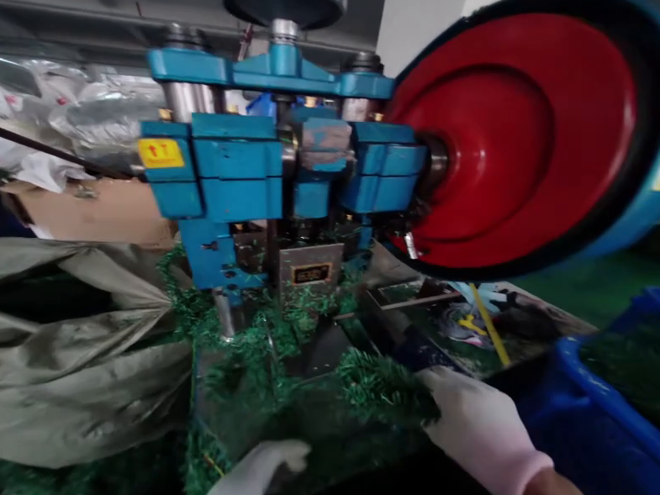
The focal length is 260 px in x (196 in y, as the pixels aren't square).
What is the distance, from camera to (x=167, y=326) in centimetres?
61.0

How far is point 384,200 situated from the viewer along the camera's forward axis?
247mm

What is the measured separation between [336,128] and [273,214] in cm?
9.9

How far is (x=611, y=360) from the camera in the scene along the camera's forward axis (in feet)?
1.457

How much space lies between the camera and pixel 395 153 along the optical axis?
21.5cm

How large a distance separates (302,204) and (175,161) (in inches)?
4.58

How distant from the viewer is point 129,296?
23.83 inches

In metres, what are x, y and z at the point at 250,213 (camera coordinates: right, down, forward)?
(-0.063, -0.036, 0.205)

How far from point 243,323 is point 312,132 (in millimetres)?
451

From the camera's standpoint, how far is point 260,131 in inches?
7.44

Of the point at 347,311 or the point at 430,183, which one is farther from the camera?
the point at 347,311

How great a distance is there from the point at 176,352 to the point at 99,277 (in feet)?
0.980

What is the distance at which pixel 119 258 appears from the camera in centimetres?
71.2

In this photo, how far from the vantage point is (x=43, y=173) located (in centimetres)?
83.1

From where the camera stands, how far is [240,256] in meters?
0.301

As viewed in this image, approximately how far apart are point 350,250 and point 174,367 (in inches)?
26.17

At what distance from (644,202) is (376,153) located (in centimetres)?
18.2

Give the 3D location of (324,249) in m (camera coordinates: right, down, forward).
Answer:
(-0.006, 0.002, 0.282)

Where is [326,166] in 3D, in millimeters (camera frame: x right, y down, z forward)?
(-3, -87, 208)
